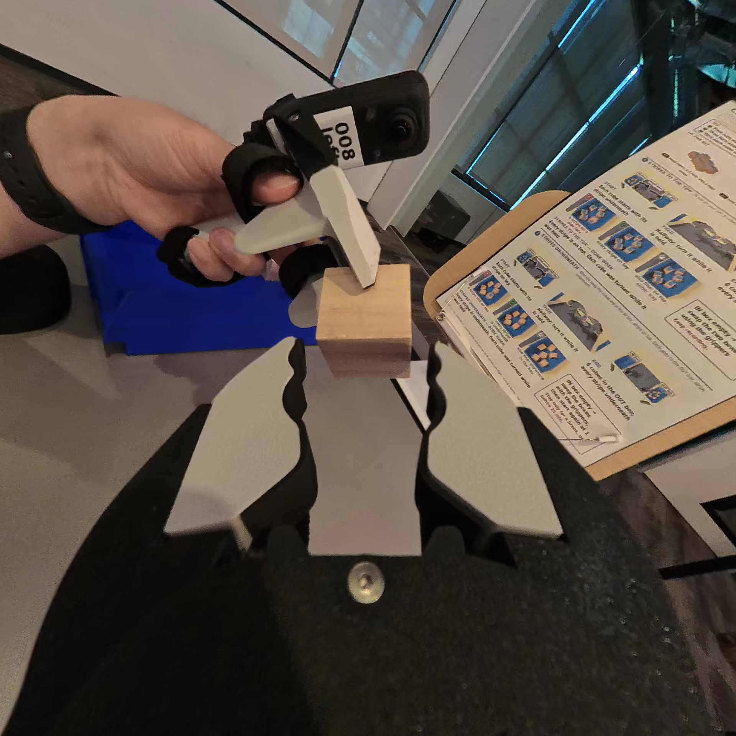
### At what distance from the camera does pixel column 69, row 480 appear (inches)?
9.1 in

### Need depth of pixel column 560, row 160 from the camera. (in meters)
4.586 m

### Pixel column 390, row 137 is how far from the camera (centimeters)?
21.3 cm

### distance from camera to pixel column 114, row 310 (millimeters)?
260 mm

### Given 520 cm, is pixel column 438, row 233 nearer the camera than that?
yes

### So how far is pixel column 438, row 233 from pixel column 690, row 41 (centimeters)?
263.0 cm

